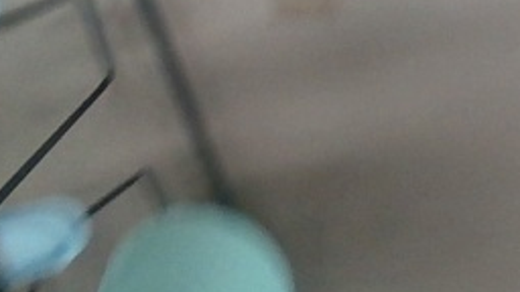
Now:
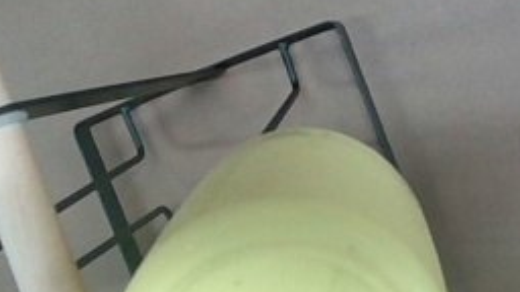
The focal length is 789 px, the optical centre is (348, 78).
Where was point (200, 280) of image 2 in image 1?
moved
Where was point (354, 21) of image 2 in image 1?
out of view
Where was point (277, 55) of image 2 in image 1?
out of view
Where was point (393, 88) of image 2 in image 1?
out of view
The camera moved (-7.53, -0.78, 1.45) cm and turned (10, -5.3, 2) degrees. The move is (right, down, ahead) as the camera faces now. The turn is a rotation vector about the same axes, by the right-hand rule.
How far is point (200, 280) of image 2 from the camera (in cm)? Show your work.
Match in image 1: it moved, so can't triangulate
Depth by eye ≈ 12.5 cm
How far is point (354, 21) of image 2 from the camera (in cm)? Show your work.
Match in image 1: out of view, so can't triangulate
Depth by eye ≈ 34.4 cm
